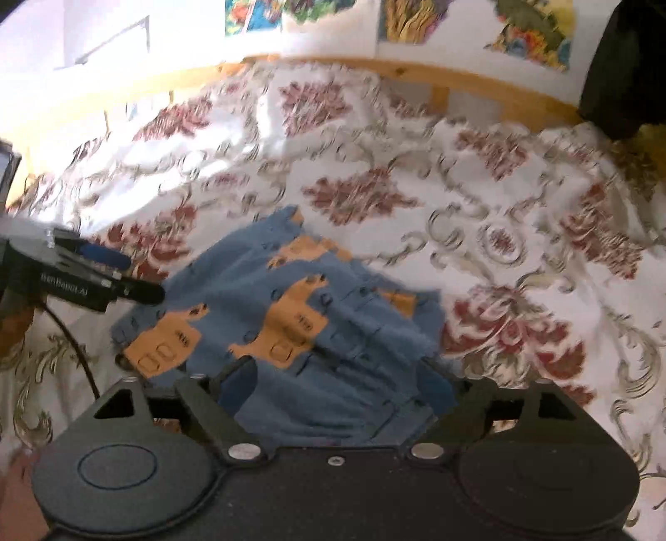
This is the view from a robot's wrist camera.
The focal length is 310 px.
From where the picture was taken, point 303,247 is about 26.9cm away.
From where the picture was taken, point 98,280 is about 15.0cm away.
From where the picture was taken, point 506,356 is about 20.5cm away.
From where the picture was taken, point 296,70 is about 58.1cm away.
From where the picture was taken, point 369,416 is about 16.7cm away.
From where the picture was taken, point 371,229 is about 34.3cm away.
